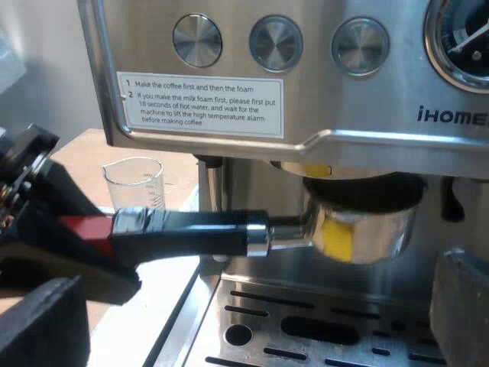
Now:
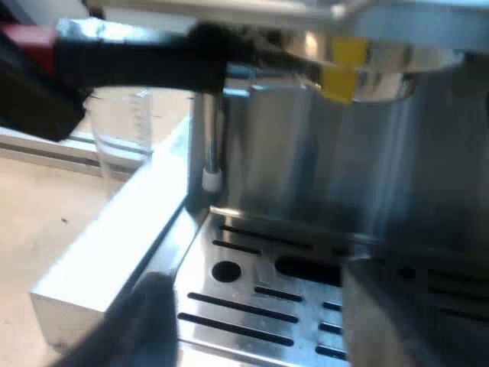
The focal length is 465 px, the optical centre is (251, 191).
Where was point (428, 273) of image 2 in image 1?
[417, 326]
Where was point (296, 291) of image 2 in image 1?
[301, 350]
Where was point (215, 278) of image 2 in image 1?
[229, 342]
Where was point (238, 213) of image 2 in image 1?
[247, 279]
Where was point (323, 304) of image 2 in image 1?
[325, 361]
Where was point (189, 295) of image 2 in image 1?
[206, 359]
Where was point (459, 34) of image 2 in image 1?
[397, 162]
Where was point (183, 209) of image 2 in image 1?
[198, 276]
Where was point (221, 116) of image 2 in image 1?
[226, 198]
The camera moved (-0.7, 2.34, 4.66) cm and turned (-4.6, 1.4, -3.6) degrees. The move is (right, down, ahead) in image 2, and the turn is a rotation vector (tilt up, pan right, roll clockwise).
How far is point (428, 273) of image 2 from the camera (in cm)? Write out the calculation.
Match in image 1: (417, 326)
Lens distortion: small
Corrected for the turn = (417, 326) rotated by (4.6, -1.4, 3.6) degrees = (394, 295)
Disparity in x = 394 - 428 = -34 px
Pixels from centre = 394 - 251 = 143 px
Depth = (focal length * move right - pixels from centre * move ahead) / disparity = (465 * (-0.7) - 143 * 4.66) / (-34) = (-325.5 - 666.38) / (-34) = -991.88 / (-34) = 29.2 cm
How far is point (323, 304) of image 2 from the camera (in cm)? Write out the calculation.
Match in image 1: (325, 361)
Lens distortion: small
Corrected for the turn = (325, 361) rotated by (4.6, -1.4, 3.6) degrees = (302, 323)
Disparity in x = 302 - 323 = -21 px
Pixels from centre = 302 - 251 = 51 px
Depth = (focal length * move right - pixels from centre * move ahead) / disparity = (465 * (-0.7) - 51 * 4.66) / (-21) = (-325.5 - 237.66) / (-21) = -563.16 / (-21) = 26.8 cm
